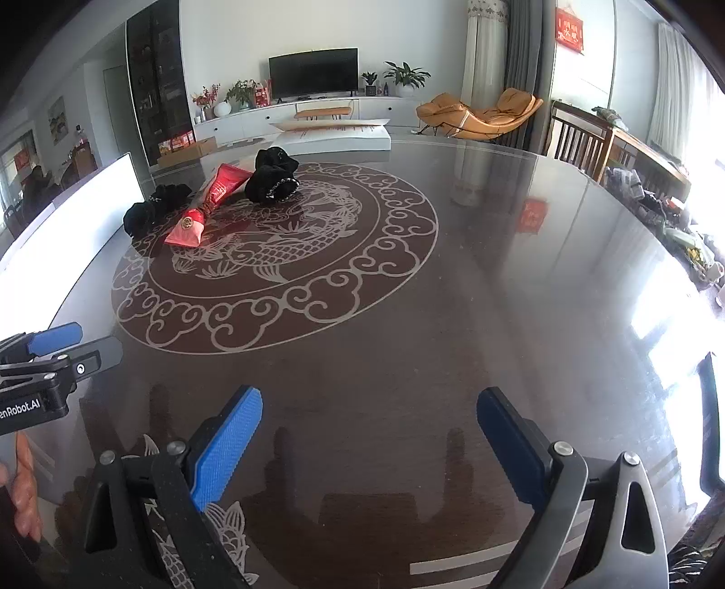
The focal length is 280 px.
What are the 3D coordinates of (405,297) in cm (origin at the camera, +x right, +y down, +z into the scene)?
(2.7, -0.9, 18.9)

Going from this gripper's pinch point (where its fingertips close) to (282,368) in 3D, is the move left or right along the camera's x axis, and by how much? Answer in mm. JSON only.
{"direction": "left", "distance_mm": 48}

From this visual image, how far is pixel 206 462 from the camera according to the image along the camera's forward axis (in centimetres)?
6.4

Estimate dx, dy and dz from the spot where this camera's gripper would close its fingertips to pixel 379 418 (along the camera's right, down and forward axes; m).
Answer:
(0.006, 0.018, 0.005)

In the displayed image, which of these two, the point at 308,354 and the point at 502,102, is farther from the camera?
the point at 502,102

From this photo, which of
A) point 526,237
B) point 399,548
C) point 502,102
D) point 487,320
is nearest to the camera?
point 399,548

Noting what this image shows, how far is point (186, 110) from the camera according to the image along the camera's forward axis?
205.6cm

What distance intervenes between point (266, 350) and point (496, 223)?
250 millimetres

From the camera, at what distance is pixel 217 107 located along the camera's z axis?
2.10 m

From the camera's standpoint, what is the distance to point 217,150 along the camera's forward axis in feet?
7.44

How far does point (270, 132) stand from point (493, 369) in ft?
10.11

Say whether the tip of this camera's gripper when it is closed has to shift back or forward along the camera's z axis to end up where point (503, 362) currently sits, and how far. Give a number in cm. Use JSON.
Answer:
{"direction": "forward", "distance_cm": 2.4}

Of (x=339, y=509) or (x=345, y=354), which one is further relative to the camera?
(x=345, y=354)

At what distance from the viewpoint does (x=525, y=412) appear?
0.13 m

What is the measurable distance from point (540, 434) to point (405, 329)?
4.25 inches

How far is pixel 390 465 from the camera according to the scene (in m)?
0.12

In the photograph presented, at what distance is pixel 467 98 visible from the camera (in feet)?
6.61

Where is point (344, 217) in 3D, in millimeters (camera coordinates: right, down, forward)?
(-21, -90, 261)

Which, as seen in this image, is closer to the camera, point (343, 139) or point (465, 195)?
point (465, 195)

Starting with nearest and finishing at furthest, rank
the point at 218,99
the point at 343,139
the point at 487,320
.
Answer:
the point at 487,320 → the point at 343,139 → the point at 218,99

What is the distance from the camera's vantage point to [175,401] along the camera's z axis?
0.14 metres

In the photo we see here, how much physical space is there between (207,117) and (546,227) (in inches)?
136.71

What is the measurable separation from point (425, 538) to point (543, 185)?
49.0cm

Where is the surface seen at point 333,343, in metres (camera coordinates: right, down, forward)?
(-0.019, 0.019, 0.165)

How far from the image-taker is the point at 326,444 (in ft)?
0.41

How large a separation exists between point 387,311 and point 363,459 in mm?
94

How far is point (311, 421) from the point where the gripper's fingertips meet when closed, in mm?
34
